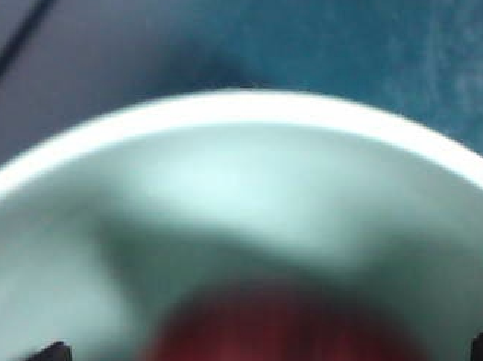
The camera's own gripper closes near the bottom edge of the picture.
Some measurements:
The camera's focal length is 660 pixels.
Input: where's the pale green bowl near (236, 190) from the tool tip, lateral vertical and depth
A rough figure will do.
Output: left 0 inches; up 1 inch; forward 1 inch
